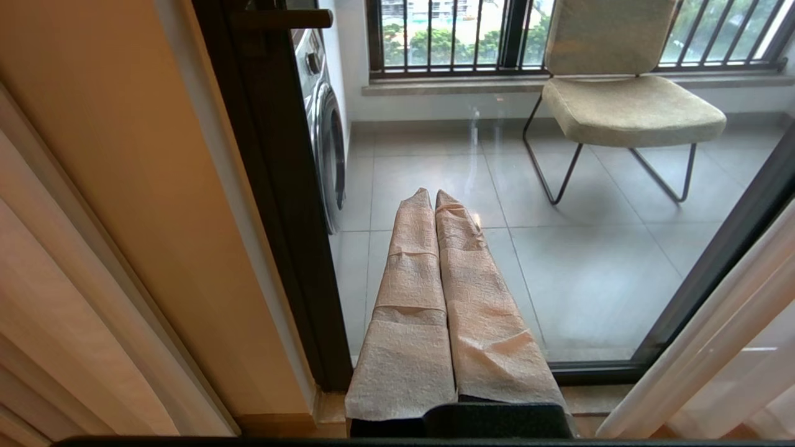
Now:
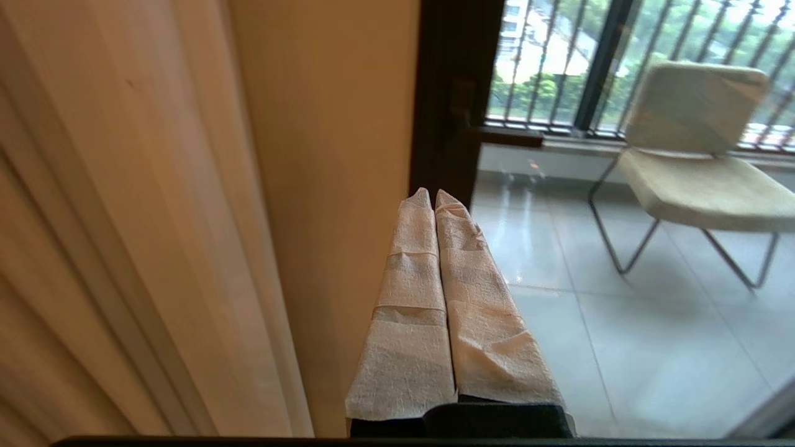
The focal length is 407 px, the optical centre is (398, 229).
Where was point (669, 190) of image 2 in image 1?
[588, 112]
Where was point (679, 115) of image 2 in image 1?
[595, 35]
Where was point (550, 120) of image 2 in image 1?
[474, 61]
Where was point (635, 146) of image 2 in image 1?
[556, 75]
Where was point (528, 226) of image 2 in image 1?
[462, 171]
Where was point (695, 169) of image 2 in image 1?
[615, 89]
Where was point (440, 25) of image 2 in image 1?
out of view
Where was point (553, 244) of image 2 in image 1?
[487, 184]
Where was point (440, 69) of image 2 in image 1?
out of view
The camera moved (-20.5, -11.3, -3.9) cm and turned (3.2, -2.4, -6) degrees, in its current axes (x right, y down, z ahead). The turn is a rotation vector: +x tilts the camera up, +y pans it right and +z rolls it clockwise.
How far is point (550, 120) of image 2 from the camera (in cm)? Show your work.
Match in image 1: (474, 61)
Lens distortion: small
With the camera's turn undone = (474, 61) rotated by (-3.2, 2.4, 6) degrees = (506, 95)
Parallax in x = 506 − 550 = -44 px
Pixels from centre = 506 − 398 = 108 px
Depth = (focal length × move right − pixels from centre × move ahead) / parallax = (407 × (-20.5) − 108 × (-3.9)) / (-44) = (-8343.5 − (-421.2)) / (-44) = -7922.3 / (-44) = 180.1 cm
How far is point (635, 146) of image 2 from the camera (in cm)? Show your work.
Match in image 1: (556, 75)
Lens distortion: small
With the camera's turn undone = (556, 75) rotated by (-3.2, 2.4, 6) degrees = (587, 116)
Parallax in x = 587 − 635 = -48 px
Pixels from centre = 587 − 398 = 189 px
Depth = (focal length × move right − pixels from centre × move ahead) / parallax = (407 × (-20.5) − 189 × (-3.9)) / (-48) = (-8343.5 − (-737.1)) / (-48) = -7606.4 / (-48) = 158.5 cm
